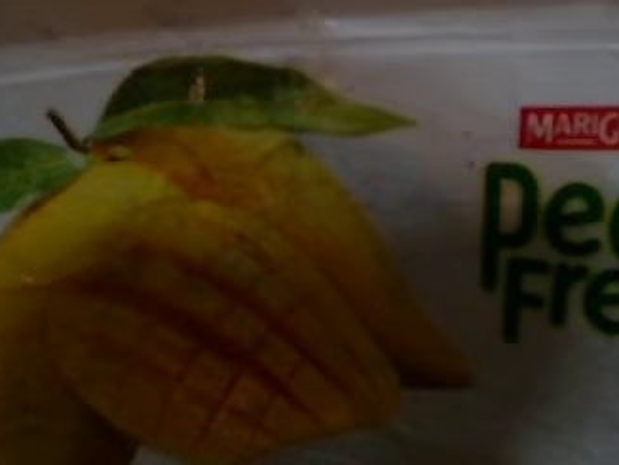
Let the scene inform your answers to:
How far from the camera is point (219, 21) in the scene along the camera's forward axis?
0.060 metres

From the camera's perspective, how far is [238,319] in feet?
0.203

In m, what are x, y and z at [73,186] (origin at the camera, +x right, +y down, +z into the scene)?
(-0.019, -0.004, 0.061)

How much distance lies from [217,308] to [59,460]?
0.019 meters

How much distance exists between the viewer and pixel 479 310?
63 mm

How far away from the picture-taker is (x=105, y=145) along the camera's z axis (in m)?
0.061

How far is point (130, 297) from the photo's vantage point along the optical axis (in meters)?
0.062

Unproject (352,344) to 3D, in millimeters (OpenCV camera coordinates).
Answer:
(3, 9, 63)

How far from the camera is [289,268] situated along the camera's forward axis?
0.062 m

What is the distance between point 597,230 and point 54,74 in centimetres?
4.6

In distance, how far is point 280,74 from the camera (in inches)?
2.34

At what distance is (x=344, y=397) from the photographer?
6.4cm

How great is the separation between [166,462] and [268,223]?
0.022 meters

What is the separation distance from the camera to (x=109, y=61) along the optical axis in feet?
0.201

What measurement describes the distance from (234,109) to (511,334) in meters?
0.029

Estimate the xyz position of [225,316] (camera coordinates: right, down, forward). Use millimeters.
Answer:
(-7, 7, 62)

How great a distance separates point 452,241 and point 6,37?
1.59 inches
